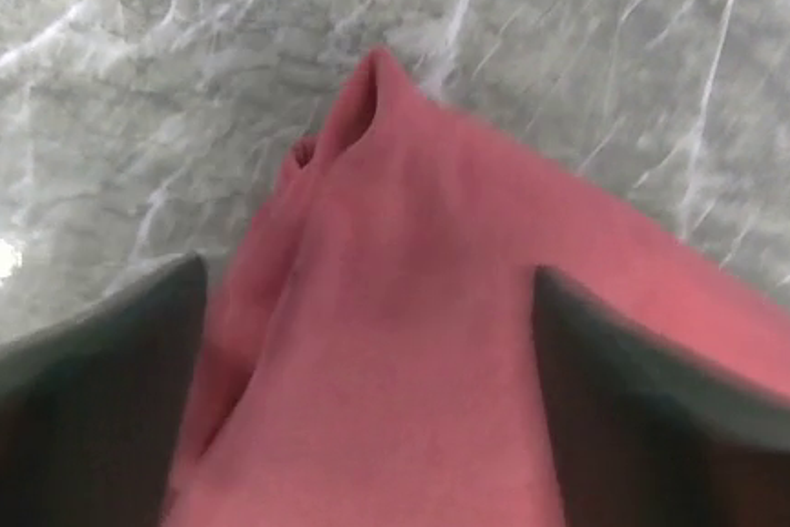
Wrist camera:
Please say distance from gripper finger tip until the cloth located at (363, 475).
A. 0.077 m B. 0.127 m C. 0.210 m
B.
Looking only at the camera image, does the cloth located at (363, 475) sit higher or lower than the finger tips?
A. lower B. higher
A.
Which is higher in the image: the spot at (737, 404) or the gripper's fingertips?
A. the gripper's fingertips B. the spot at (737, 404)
A.
